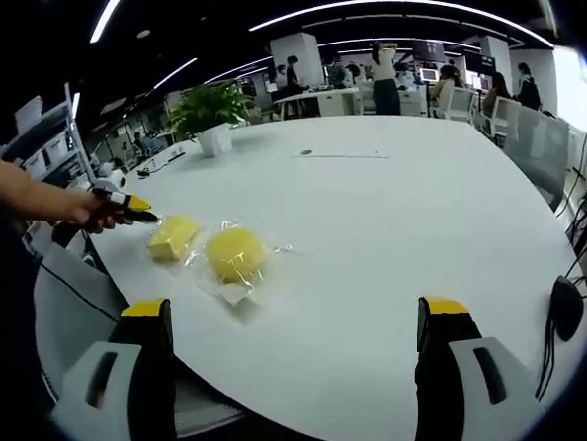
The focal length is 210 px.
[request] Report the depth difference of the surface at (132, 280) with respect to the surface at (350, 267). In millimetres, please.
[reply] roughly 51mm
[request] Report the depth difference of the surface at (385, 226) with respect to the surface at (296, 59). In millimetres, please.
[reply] roughly -3584mm
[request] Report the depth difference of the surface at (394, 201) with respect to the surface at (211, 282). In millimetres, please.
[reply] roughly 59mm
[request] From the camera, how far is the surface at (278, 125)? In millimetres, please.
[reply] roughly 1107mm
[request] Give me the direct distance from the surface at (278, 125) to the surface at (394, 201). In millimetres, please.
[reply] roughly 967mm
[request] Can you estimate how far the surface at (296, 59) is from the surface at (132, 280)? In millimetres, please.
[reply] roughly 5317mm
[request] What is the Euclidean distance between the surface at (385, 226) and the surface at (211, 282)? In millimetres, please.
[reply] roughly 266mm
